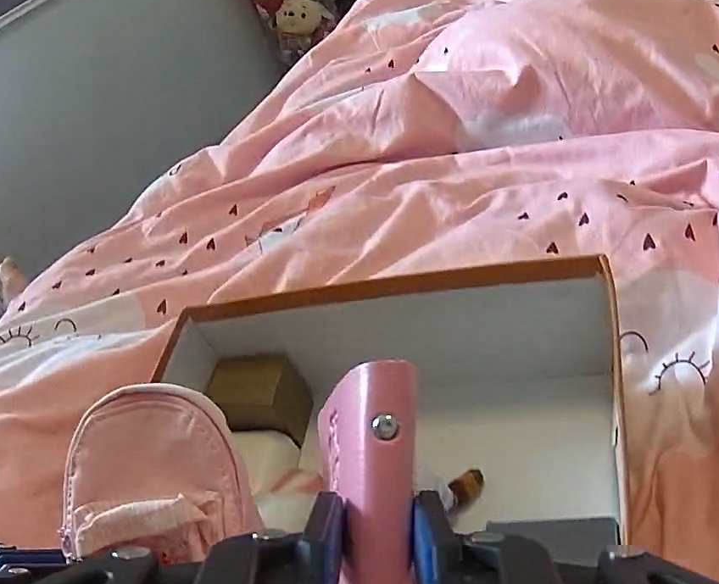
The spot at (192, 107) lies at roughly 1902 mm from the camera.
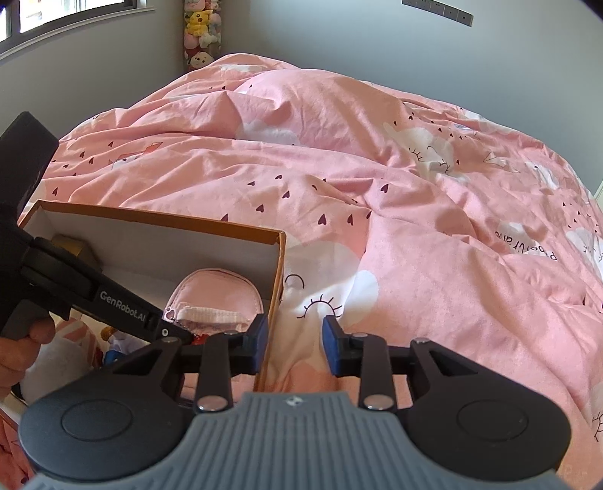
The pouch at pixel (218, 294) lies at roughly 240 mm from the camera.
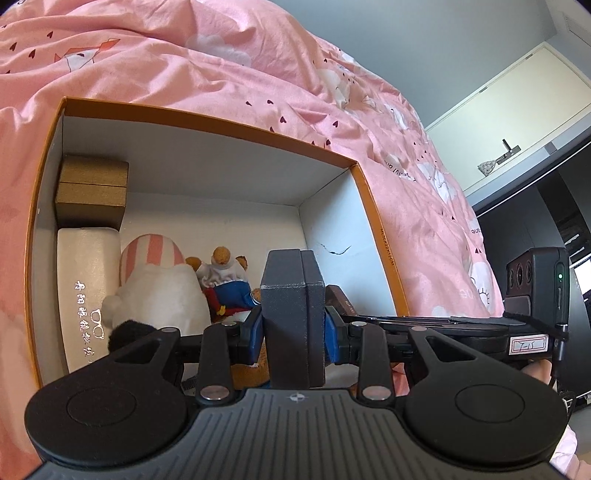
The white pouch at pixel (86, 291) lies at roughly 155 mm from the camera.
